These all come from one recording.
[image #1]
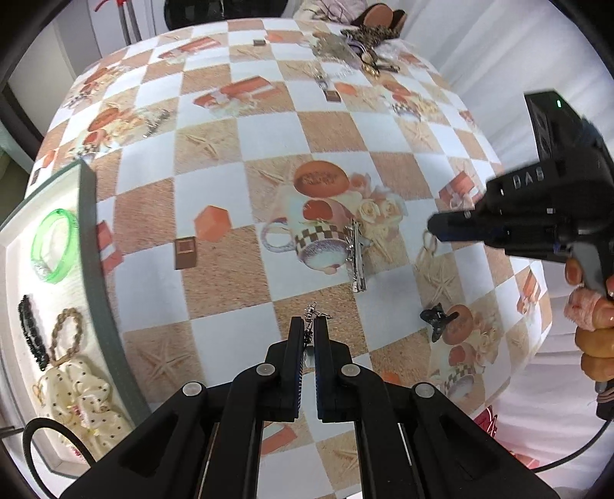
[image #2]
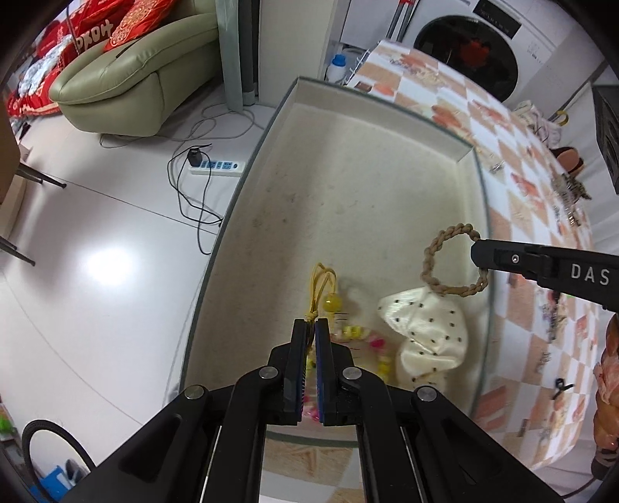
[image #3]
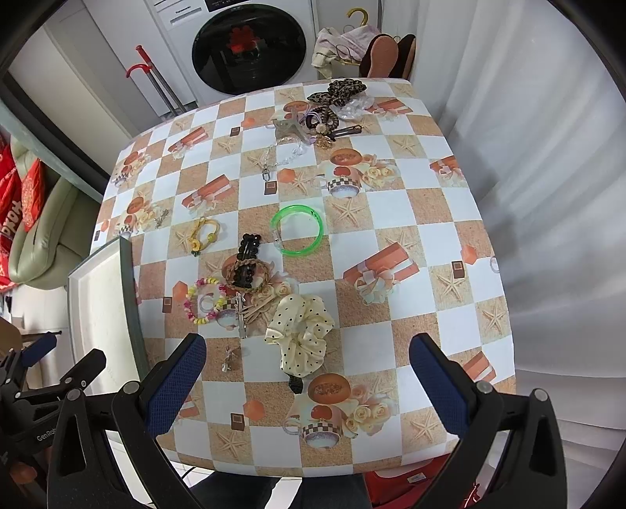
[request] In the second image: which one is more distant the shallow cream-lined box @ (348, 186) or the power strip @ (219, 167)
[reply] As for the shallow cream-lined box @ (348, 186) and the power strip @ (219, 167), the farther away is the power strip.
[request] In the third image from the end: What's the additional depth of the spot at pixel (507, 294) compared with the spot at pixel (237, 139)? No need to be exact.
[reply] The depth gap between the spot at pixel (237, 139) and the farther spot at pixel (507, 294) is 4 centimeters.
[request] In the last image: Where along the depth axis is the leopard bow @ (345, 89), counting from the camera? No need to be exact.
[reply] From where the picture was taken, the leopard bow @ (345, 89) is about 36 centimeters away.
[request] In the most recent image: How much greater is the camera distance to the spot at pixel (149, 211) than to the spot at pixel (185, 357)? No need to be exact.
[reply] The depth of the spot at pixel (149, 211) exceeds that of the spot at pixel (185, 357) by 30 centimeters.
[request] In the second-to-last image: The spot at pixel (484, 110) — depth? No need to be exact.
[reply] The z-distance from the camera to the spot at pixel (484, 110) is 33 centimeters.
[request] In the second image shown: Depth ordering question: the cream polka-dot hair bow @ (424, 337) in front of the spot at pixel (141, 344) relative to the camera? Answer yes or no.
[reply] Yes
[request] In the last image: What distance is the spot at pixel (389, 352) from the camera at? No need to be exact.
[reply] The spot at pixel (389, 352) lies at roughly 28 centimeters from the camera.
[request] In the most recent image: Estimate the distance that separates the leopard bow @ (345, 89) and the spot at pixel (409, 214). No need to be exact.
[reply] The direct distance between the leopard bow @ (345, 89) and the spot at pixel (409, 214) works out to 27 centimeters.
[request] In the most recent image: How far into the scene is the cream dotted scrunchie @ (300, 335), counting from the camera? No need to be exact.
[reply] The picture puts the cream dotted scrunchie @ (300, 335) at a depth of 26 centimeters.
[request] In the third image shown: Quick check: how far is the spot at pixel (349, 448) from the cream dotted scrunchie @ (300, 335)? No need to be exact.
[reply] A string stretched from the spot at pixel (349, 448) to the cream dotted scrunchie @ (300, 335) would measure 17 centimeters.
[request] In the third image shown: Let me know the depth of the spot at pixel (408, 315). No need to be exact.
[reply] Seen from the camera, the spot at pixel (408, 315) lies at a depth of 29 centimeters.
